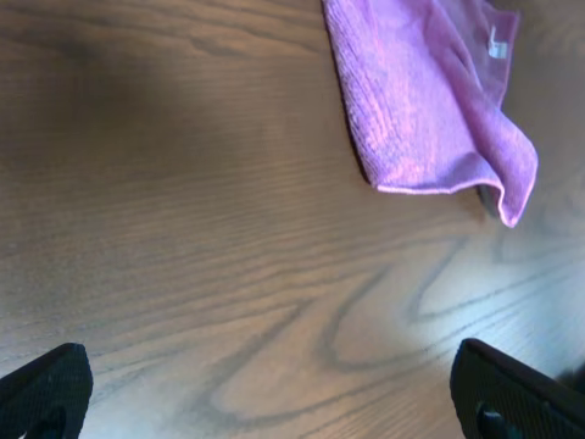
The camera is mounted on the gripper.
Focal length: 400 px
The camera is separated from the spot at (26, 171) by 19.7 centimeters.
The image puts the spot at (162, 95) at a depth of 24.2 centimeters.
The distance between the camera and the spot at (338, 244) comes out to 30.6 centimeters.
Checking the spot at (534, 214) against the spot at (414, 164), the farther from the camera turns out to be the spot at (534, 214).
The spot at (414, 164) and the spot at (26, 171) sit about 29.6 centimeters from each other.
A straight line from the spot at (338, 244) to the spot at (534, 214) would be 29.0 centimeters long.
